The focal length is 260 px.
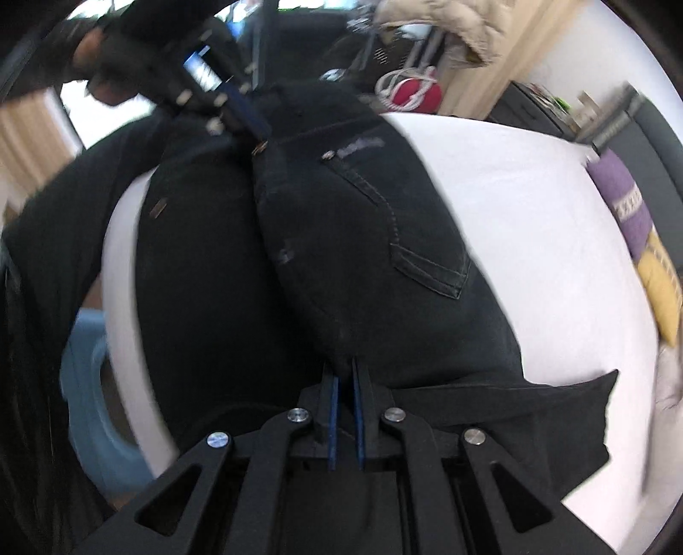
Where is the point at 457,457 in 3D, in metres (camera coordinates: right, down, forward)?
(0.035, 0.050, 0.063)

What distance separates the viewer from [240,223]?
0.180 m

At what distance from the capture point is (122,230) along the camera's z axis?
16.3cm

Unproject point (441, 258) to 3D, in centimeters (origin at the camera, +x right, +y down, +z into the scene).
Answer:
(6.9, -2.5, 17.3)

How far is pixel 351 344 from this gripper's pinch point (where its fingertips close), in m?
0.013

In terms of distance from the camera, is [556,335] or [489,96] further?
[489,96]

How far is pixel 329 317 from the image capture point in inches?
5.48

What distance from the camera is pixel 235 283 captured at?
16.3 cm

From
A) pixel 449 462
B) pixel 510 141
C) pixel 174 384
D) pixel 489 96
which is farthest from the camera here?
pixel 489 96

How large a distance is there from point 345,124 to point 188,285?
0.674ft

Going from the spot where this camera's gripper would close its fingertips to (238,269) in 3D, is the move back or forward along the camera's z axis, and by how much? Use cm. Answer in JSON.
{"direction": "forward", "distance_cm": 3.7}

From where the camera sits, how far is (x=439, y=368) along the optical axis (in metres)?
0.157

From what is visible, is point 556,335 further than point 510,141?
No

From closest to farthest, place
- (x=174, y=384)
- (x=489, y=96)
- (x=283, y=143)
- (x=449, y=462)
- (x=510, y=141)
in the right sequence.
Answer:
(x=449, y=462) < (x=174, y=384) < (x=283, y=143) < (x=510, y=141) < (x=489, y=96)

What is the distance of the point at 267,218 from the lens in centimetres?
16.7

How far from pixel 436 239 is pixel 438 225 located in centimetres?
1.4

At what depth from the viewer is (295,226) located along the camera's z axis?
16.3 cm

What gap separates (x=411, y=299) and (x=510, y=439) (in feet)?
0.440

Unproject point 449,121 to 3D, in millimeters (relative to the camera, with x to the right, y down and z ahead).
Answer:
(179, -288, 341)

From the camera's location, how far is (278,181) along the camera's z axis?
7.12 inches

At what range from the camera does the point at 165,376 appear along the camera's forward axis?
0.139 meters

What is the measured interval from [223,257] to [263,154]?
100 mm

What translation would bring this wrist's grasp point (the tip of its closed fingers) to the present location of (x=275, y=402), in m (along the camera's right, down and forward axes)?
(-0.041, 0.029, 0.014)

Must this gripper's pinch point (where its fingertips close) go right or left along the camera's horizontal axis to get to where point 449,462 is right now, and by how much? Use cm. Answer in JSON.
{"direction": "right", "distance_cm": 3.2}

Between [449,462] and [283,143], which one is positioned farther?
[283,143]

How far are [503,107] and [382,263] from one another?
1.911 metres

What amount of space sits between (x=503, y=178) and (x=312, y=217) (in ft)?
1.024
